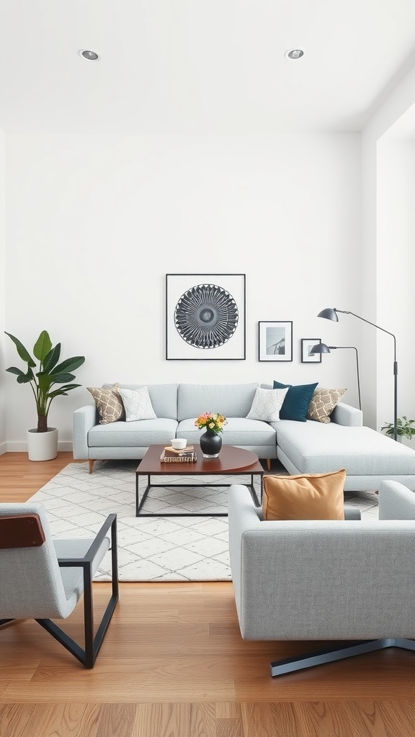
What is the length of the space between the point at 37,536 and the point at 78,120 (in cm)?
499

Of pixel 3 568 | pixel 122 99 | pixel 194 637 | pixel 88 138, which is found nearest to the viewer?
pixel 3 568

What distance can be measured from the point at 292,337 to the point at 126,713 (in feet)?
15.4

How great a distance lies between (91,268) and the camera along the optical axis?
5945 mm

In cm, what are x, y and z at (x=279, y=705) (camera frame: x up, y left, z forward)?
(-113, -24, 175)

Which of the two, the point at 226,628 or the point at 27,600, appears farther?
the point at 226,628

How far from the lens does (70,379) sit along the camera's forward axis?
5539mm

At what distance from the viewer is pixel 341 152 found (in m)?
5.94

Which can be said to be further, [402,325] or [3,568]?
[402,325]

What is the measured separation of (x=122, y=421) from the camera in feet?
17.3

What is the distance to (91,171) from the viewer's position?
5898mm

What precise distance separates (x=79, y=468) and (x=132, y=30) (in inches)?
148

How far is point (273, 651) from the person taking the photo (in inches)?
81.4

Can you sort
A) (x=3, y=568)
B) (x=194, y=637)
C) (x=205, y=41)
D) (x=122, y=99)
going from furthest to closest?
(x=122, y=99)
(x=205, y=41)
(x=194, y=637)
(x=3, y=568)

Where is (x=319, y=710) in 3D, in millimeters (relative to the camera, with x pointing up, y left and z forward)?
(-1124, -368, 1724)

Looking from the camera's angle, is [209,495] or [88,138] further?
[88,138]

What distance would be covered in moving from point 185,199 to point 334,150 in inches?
69.9

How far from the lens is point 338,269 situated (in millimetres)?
5984

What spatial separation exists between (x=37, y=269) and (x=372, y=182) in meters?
3.81

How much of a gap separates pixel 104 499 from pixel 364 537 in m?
2.70

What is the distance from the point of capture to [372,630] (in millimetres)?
1806

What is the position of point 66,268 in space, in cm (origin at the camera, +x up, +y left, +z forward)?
(113, 160, 594)

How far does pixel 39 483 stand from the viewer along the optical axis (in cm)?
459
